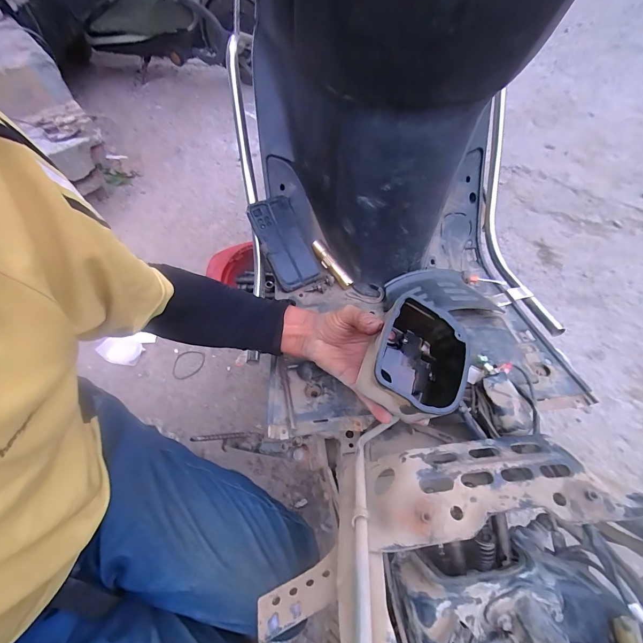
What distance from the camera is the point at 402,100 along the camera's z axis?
42.3cm

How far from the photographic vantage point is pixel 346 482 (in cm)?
37.9

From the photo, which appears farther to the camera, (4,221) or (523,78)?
(523,78)

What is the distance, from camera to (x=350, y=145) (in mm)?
480

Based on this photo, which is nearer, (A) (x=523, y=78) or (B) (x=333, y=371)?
(B) (x=333, y=371)

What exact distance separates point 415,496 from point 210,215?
107.9 centimetres

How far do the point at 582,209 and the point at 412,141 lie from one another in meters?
1.037

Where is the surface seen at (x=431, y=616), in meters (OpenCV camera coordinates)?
(0.095, 0.256, 0.288)

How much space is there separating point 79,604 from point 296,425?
0.332 metres

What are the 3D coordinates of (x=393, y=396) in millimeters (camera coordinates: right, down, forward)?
(70, 74, 330)

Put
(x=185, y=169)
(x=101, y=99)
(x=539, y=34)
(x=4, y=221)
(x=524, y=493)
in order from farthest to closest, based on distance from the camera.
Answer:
(x=101, y=99) > (x=185, y=169) > (x=539, y=34) > (x=524, y=493) > (x=4, y=221)

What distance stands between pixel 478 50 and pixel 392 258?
0.904ft

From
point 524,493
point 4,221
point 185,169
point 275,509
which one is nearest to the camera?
point 4,221

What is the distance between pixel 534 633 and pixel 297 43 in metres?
0.626

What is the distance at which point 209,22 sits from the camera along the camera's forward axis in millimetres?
1268

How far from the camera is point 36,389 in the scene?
0.769ft

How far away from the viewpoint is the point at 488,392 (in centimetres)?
42.8

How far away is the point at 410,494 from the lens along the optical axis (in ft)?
1.042

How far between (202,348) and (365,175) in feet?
1.943

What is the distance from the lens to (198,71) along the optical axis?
157.9cm

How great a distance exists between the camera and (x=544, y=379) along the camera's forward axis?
1.602ft

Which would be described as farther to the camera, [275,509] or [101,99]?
[101,99]

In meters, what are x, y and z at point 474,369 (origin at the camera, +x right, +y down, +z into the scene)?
(0.202, 0.063, 0.449)
